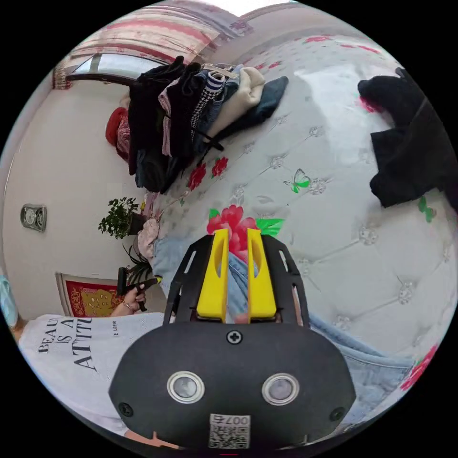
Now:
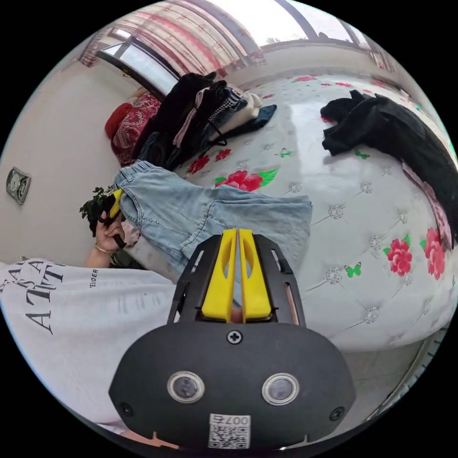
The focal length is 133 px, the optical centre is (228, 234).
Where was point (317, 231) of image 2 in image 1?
hidden
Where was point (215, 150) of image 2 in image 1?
[212, 157]
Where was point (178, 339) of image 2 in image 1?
on the gripper
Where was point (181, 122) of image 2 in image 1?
[161, 132]
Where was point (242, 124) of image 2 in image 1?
[237, 118]
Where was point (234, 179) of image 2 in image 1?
[228, 219]
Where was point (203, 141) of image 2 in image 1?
[198, 145]
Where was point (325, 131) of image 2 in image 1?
[374, 138]
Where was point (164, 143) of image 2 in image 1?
[155, 157]
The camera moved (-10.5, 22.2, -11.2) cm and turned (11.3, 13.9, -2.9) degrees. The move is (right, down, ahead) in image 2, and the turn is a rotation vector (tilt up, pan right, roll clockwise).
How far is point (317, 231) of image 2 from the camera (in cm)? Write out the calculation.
Same point in image 1: hidden, so can't triangulate
Depth by eye ~ 25.4 cm
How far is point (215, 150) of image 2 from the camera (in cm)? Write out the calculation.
Same point in image 1: (212, 157)
Lens distortion: too large to triangulate
Depth by eye ~ 62.2 cm
